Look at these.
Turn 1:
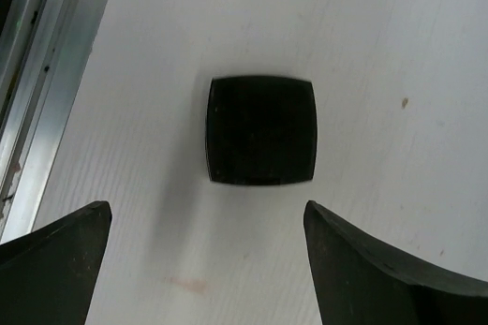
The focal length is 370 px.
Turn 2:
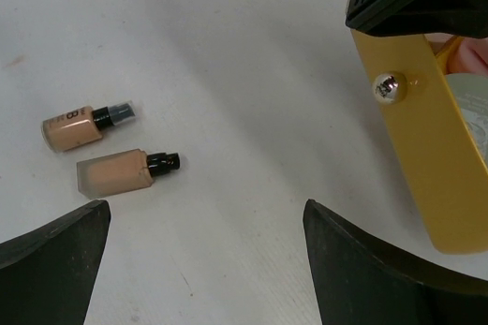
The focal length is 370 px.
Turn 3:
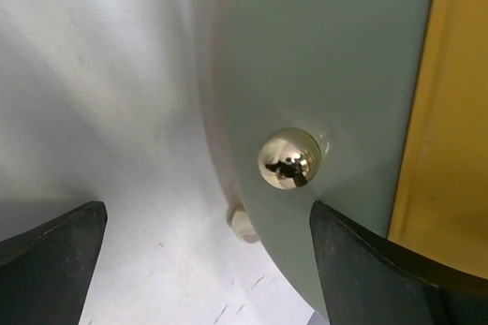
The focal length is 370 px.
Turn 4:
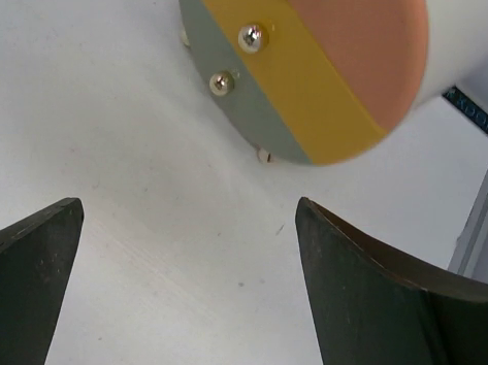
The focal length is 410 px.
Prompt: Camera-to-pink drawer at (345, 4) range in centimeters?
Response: 23.2

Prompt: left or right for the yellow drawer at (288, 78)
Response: right

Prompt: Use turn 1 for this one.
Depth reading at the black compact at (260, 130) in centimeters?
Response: 21.5

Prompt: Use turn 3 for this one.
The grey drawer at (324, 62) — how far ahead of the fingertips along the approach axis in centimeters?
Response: 1.5

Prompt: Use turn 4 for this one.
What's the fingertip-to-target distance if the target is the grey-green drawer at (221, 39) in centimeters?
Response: 22.4

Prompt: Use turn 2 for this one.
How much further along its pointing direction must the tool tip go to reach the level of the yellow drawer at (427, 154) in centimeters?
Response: 7.2

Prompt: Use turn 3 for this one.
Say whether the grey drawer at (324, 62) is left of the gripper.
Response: no

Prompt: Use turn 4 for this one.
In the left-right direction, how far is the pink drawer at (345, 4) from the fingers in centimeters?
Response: right by 8.6

